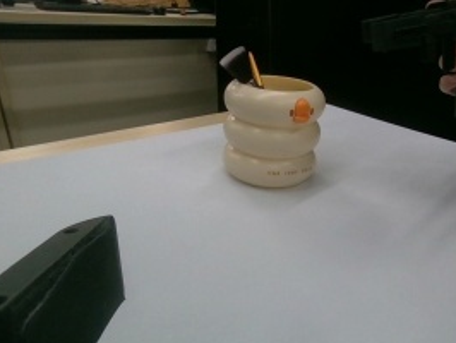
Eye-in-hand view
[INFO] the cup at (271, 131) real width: 10 cm
